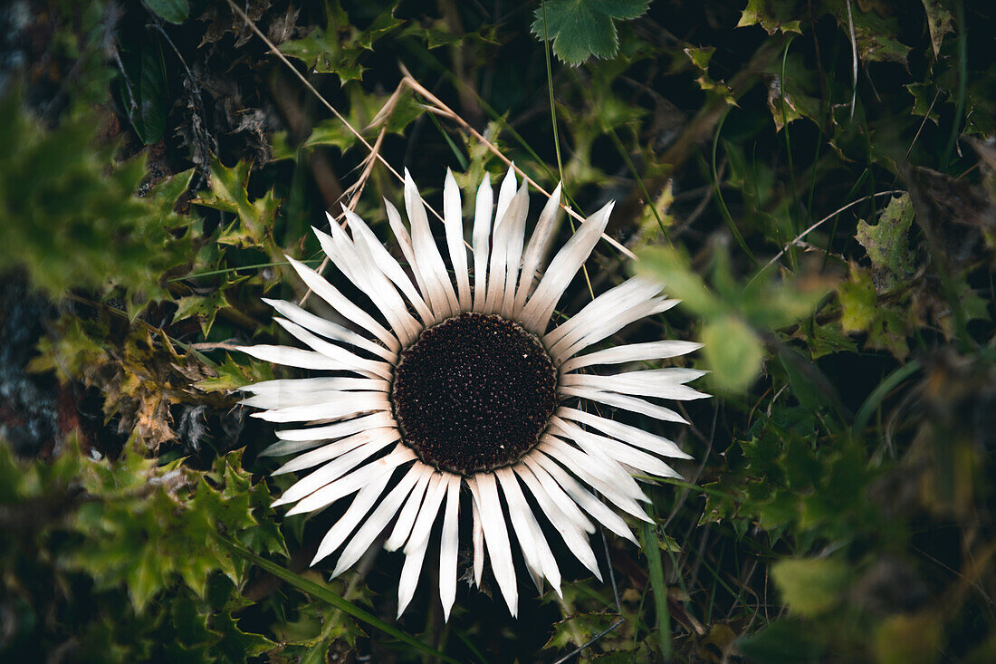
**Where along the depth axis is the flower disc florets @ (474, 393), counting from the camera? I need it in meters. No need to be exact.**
About 0.18 meters.

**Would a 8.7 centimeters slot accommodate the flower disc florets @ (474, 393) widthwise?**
Yes.

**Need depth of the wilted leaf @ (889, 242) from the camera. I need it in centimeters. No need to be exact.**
About 17 centimeters.

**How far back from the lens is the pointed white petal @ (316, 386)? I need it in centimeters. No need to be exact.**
About 17 centimeters.

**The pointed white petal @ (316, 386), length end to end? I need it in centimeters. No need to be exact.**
About 3 centimeters.

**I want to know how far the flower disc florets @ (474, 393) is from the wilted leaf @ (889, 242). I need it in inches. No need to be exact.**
About 4 inches.

